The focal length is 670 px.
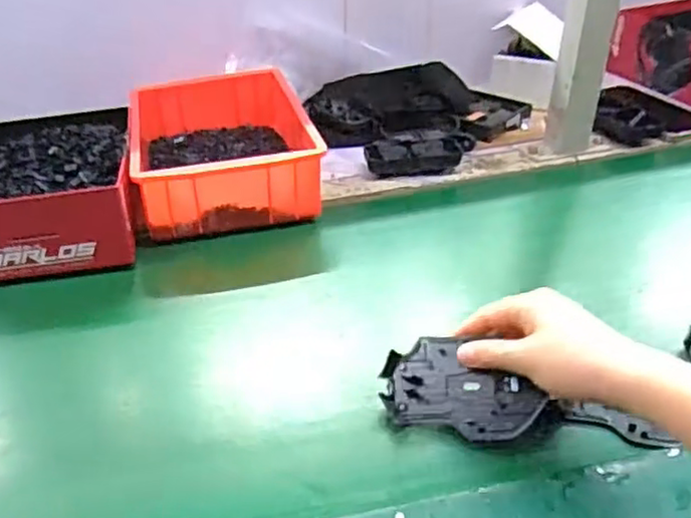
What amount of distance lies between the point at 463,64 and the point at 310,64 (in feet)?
0.757

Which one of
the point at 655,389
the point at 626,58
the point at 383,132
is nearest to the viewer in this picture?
the point at 655,389

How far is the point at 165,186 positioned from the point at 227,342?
0.193 m

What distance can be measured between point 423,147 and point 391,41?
256 mm

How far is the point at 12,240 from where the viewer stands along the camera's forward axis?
2.068 feet

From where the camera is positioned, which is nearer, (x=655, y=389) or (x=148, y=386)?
(x=655, y=389)

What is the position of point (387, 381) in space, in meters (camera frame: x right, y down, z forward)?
(0.031, 0.096, 0.525)

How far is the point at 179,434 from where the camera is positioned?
0.497 meters

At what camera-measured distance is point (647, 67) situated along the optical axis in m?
1.053

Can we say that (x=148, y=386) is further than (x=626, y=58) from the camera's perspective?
No

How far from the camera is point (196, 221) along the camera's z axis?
2.310 feet

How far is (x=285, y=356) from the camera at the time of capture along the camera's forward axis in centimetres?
57.2

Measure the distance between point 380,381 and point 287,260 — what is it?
0.213 metres

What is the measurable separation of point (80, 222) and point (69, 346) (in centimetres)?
13.3

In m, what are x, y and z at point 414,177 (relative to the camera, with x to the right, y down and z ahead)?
(0.079, -0.097, 0.822)

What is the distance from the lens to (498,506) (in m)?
0.446

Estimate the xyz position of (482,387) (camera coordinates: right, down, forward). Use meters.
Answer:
(0.098, 0.095, 0.503)

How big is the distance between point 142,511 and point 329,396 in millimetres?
172

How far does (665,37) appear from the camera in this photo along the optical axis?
40.28 inches

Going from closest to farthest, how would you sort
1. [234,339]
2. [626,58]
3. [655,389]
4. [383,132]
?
[655,389]
[234,339]
[383,132]
[626,58]

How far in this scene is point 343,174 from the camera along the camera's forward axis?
0.830m

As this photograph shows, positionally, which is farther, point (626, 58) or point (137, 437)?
point (626, 58)

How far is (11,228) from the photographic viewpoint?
0.625 m
